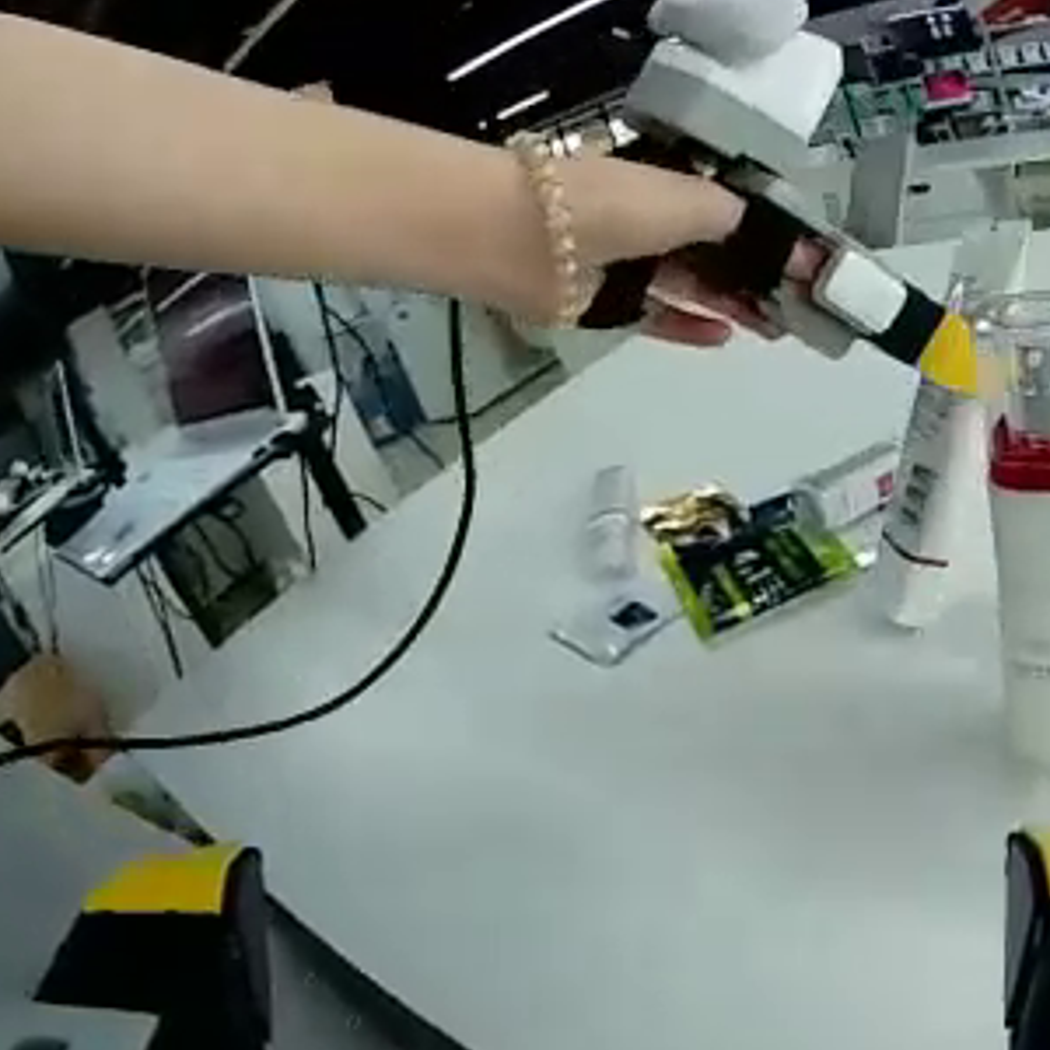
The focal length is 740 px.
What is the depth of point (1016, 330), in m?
0.175
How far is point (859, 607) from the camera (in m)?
0.360
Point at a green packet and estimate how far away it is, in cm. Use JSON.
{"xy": [754, 575], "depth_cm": 41.2}
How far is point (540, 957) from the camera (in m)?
0.238
